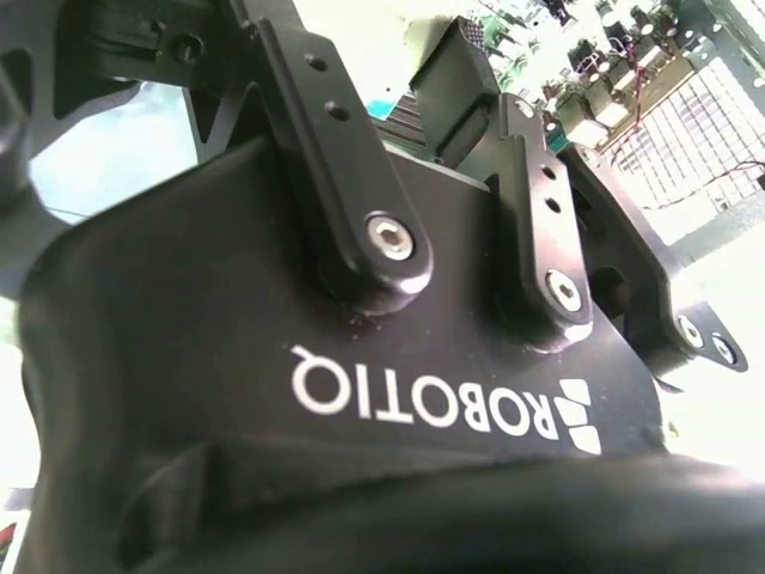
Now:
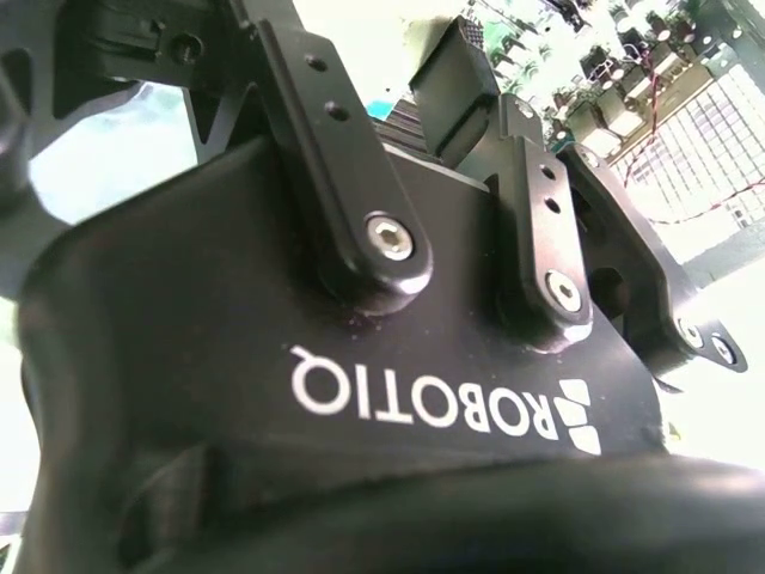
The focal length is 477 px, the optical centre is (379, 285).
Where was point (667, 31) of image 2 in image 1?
[650, 25]
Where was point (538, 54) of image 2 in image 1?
[527, 47]
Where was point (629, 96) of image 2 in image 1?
[615, 88]
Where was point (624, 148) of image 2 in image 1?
[611, 139]
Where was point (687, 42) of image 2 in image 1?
[670, 36]
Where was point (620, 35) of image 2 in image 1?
[606, 29]
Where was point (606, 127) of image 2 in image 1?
[593, 118]
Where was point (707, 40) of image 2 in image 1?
[688, 33]
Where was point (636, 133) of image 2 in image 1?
[622, 124]
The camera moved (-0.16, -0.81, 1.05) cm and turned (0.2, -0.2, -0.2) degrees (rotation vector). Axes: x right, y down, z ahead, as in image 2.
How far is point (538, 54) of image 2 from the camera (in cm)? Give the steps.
Same point in image 1: (527, 47)
Lens distortion: small
Corrected for the turn = (527, 47) rotated by (-0.2, 0.2, 0.2) degrees = (529, 49)
Shift in x = 529 - 538 = -9 px, too small to triangulate
Depth by eye: about 28.1 cm
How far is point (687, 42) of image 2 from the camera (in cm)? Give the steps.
Same point in image 1: (670, 36)
Lens distortion: small
Corrected for the turn = (670, 36) rotated by (-0.2, 0.2, 0.2) degrees = (673, 39)
Shift in x = 673 - 687 = -14 px
Pixels from centre = 673 - 379 = 294 px
Depth = (focal length * move right - pixels from centre * move ahead) / shift = (477 * (-0.16) - 294 * 1.05) / (-14) = (-76.32 - 308.7) / (-14) = -385.02 / (-14) = 27.5 cm
